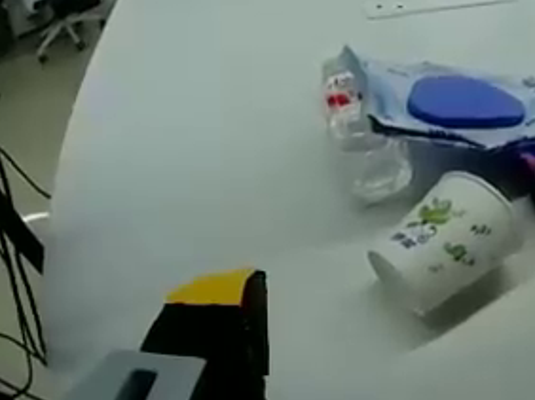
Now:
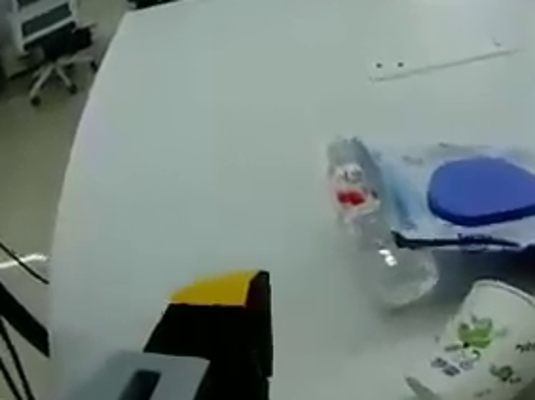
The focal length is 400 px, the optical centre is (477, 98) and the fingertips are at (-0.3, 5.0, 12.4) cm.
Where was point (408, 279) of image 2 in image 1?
[384, 174]
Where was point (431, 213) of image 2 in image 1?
[409, 114]
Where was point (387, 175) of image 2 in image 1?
[373, 81]
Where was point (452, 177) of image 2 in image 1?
[432, 88]
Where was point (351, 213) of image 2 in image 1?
[338, 115]
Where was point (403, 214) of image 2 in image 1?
[382, 109]
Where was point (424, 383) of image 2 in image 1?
[383, 256]
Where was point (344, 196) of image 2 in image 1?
[332, 98]
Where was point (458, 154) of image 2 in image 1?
[439, 71]
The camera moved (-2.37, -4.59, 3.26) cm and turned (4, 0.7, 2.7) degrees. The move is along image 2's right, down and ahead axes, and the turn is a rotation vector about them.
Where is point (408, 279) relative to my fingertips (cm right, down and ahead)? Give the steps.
Same point in image 1: (384, 174)
Lens distortion: too large to triangulate
Estimated depth ≈ 26.0 cm
Right of the camera ≈ -4.9 cm
Down from the camera ≈ 12.9 cm
Offset = (right, down, depth) - fingertips = (-4.9, 12.9, 26.0) - (-0.3, 5.0, 12.4) = (-4.6, 7.9, 13.6) cm
If I closed now, would that point be between the fingertips? no
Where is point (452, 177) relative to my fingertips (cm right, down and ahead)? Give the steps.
Same point in image 1: (432, 88)
Lens distortion: small
With the camera's turn undone = (432, 88) rotated by (-4, -0.7, -2.7) degrees = (427, 118)
Parallax in y = 118 - 177 = -59 px
Pixels from centre = 118 - 98 = 20 px
Depth = (focal length · move down - pixels from centre · move ahead) / parallax = (400 · (-4.59) - 20 · 3.26) / (-59) = (-1836 - 65.2) / (-59) = -1901.2 / (-59) = 32.2 cm
Right of the camera = (x - centre x) · depth / focal length = (452 - 477) · 32.2 / 400 = -2.0 cm
Down from the camera = (y - centre y) · depth / focal length = (177 - 98) · 32.2 / 400 = 6.4 cm
Offset = (right, down, depth) - fingertips = (-2.0, 6.4, 32.2) - (-0.3, 5.0, 12.4) = (-1.7, 1.4, 19.8) cm
If I closed now, would that point be between the fingertips? no
